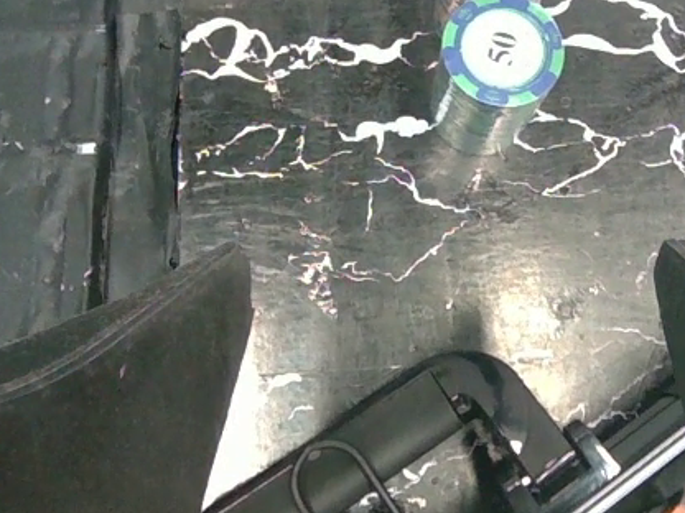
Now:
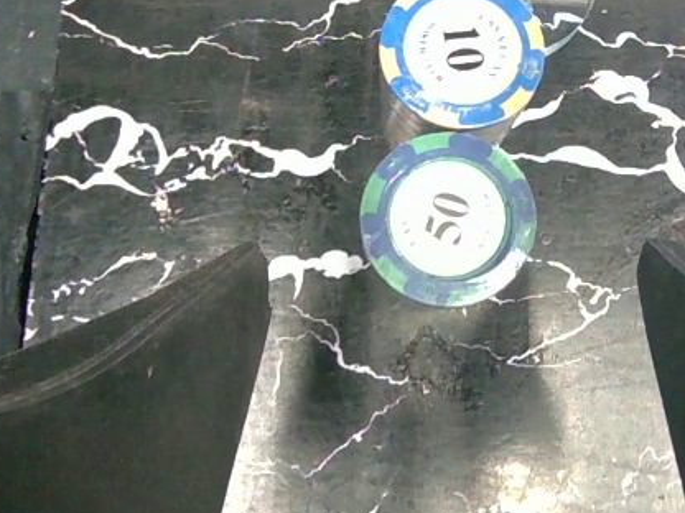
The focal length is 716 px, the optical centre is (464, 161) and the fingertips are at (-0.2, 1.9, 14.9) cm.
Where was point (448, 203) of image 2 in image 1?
[502, 39]
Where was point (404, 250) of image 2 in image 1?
[473, 70]
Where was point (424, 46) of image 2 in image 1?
out of view
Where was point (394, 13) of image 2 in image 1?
out of view
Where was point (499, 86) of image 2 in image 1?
out of view
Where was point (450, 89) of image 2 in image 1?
out of view
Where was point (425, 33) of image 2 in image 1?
out of view
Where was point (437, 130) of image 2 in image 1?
out of view
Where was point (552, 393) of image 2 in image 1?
[579, 216]
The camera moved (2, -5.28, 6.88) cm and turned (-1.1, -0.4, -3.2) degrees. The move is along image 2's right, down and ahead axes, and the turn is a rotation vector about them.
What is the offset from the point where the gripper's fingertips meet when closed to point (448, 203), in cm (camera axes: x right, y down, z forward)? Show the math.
Same point in image 1: (502, 39)
Lens distortion: small
With the camera's turn undone = (502, 39) rotated by (1.1, 0.4, 3.2) degrees = (514, 27)
Disparity in y = 27 − 203 = -176 px
Pixels from centre = 27 − 161 = -134 px
Depth = (focal length × move down − pixels from centre × move ahead) ÷ disparity = (716 × (-5.28) − (-134) × 6.88) ÷ (-176) = (-3780.48 − (-921.92)) ÷ (-176) = -2858.56 ÷ (-176) = 16.2 cm
Right of the camera = (x − centre x) × depth ÷ focal length = (448 − 464) × 16.2 ÷ 716 = -0.4 cm
Down from the camera = (y − centre y) × depth ÷ focal length = (203 − 161) × 16.2 ÷ 716 = 1.0 cm
Offset = (right, down, depth) − fingertips = (-0.4, 1.0, 16.2) − (-0.2, 1.9, 14.9) = (-0.2, -0.9, 1.3) cm
Between the fingers? no
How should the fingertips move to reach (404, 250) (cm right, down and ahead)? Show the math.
Same point in image 1: (473, 70)
Lens distortion: small
With the camera's turn undone = (473, 70) rotated by (1.1, 0.4, 3.2) degrees = (483, 57)
Disparity in y = 57 − 250 = -193 px
Pixels from centre = 57 − 161 = -104 px
Depth = (focal length × move down − pixels from centre × move ahead) ÷ disparity = (716 × (-5.28) − (-104) × 6.88) ÷ (-193) = (-3780.48 − (-715.52)) ÷ (-193) = -3064.96 ÷ (-193) = 15.9 cm
Right of the camera = (x − centre x) × depth ÷ focal length = (404 − 464) × 15.9 ÷ 716 = -1.3 cm
Down from the camera = (y − centre y) × depth ÷ focal length = (250 − 161) × 15.9 ÷ 716 = 2.0 cm
Offset = (right, down, depth) − fingertips = (-1.3, 2.0, 15.9) − (-0.2, 1.9, 14.9) = (-1.1, 0.1, 1.0) cm
Between the fingers? maybe
